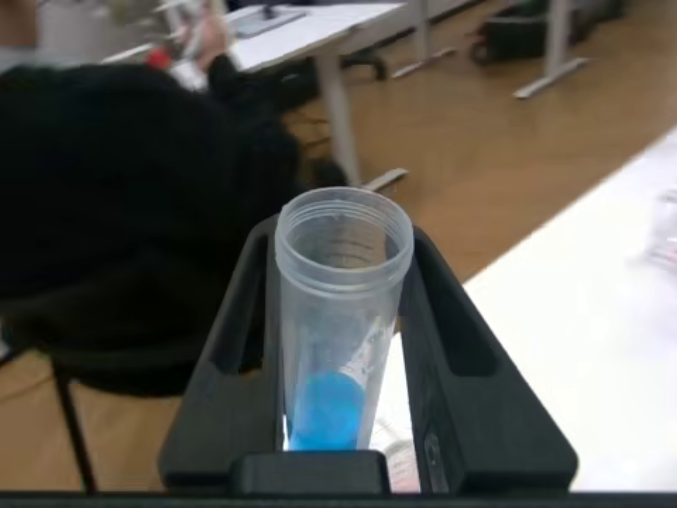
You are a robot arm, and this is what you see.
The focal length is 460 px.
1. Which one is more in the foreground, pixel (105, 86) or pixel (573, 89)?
pixel (105, 86)
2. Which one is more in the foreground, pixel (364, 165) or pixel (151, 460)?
pixel (151, 460)
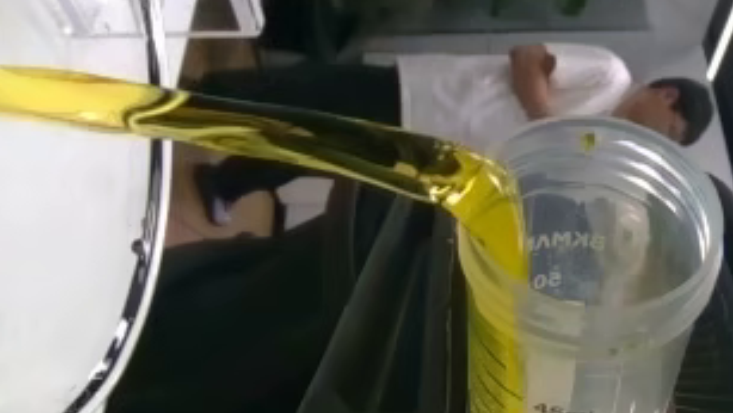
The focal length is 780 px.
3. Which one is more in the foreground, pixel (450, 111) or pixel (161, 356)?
pixel (161, 356)
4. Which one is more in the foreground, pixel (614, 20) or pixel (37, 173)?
pixel (37, 173)
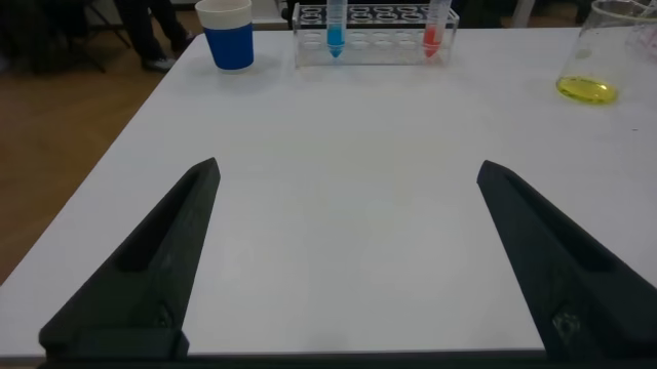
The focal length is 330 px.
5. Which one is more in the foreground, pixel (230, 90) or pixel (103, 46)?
pixel (230, 90)
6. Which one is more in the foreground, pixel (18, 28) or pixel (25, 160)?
pixel (25, 160)
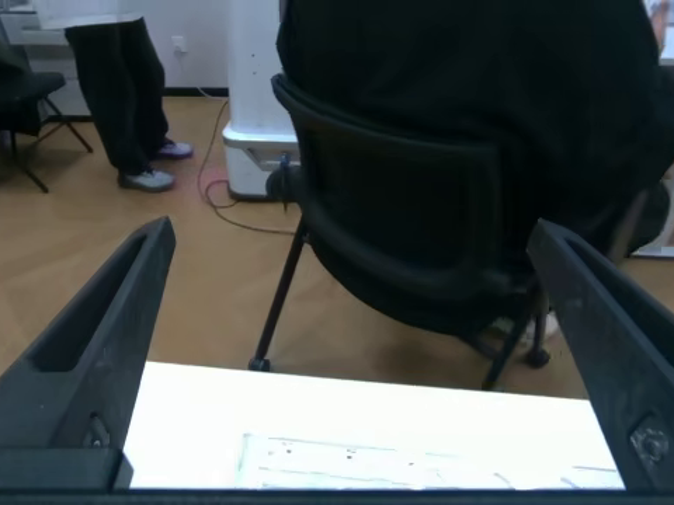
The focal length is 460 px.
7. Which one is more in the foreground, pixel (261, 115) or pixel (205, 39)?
pixel (261, 115)
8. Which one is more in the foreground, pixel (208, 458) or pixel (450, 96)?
pixel (208, 458)
